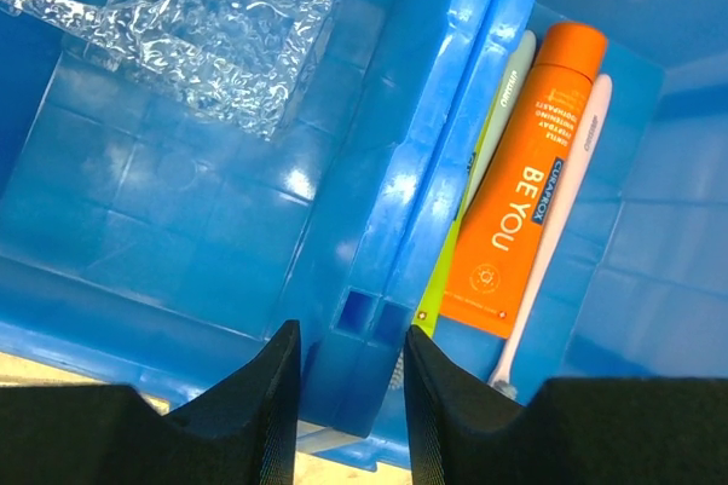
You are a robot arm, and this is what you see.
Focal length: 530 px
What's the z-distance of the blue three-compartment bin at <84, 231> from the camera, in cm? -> 23.3 cm
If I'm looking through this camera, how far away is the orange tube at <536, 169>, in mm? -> 235 mm
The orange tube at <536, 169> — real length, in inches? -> 5.8 in
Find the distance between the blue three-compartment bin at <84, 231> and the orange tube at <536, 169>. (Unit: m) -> 0.204 m
